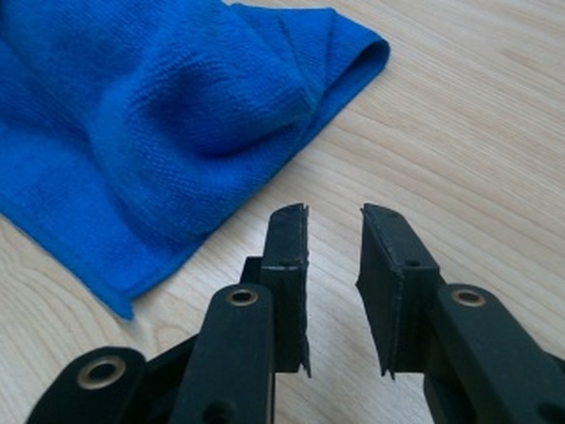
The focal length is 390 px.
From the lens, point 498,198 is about 154 millimetres away.
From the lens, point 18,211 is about 159 millimetres away.
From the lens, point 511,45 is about 211 millimetres away.
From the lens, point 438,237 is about 146 millimetres away.
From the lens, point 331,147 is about 173 millimetres away.
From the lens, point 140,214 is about 137 millimetres away.
